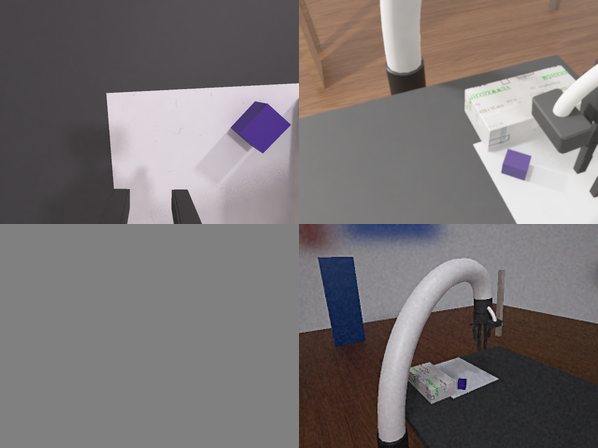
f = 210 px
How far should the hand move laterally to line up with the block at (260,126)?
11.6 cm right

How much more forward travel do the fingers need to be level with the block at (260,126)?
10.4 cm

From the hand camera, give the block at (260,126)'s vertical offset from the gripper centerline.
2.2 cm up

